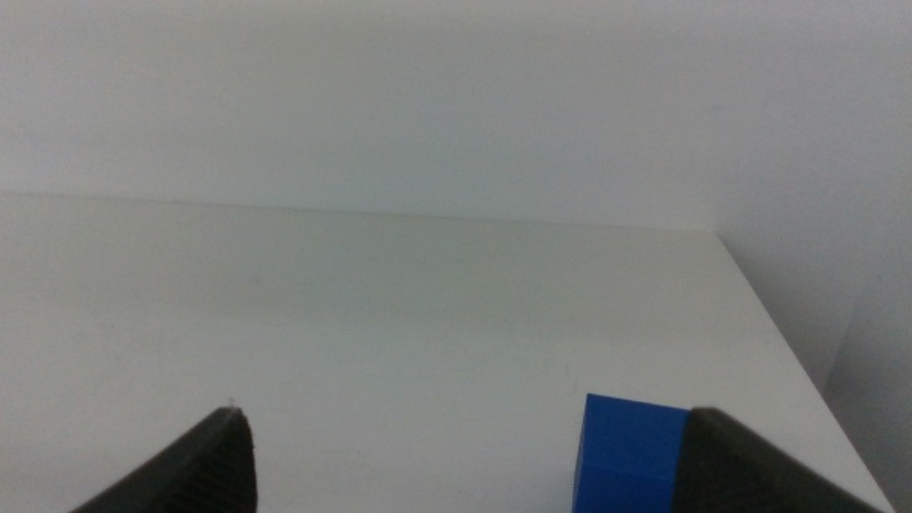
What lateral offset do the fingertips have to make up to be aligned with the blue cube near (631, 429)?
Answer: right by 8.2 centimeters
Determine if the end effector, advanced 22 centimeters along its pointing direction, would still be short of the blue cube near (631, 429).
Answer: nope
